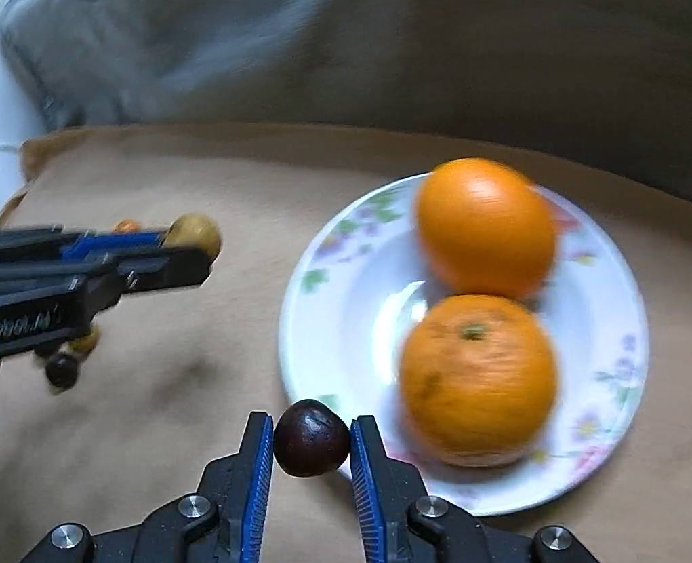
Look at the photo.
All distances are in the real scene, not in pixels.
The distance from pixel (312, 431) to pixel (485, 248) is 5 in.
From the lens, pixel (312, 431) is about 4 in away.
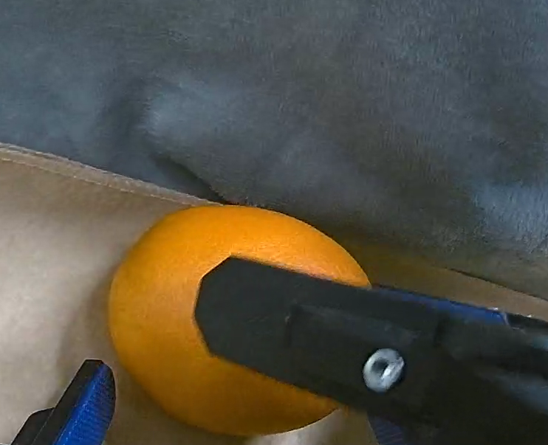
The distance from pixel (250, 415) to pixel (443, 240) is 4 in.
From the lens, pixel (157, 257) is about 4 in away.
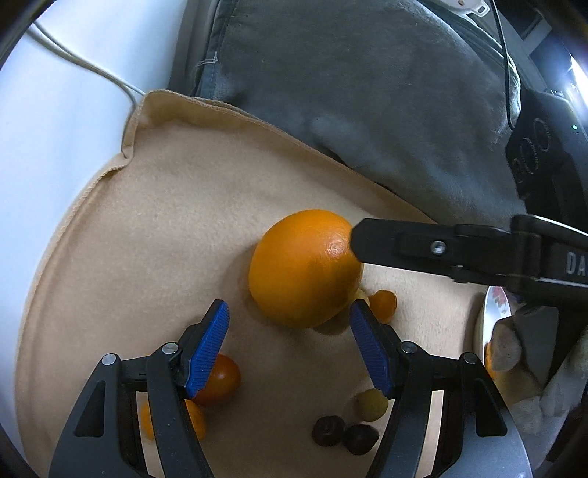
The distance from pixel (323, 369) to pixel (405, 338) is 3 in.
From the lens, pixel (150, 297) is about 4 in away.
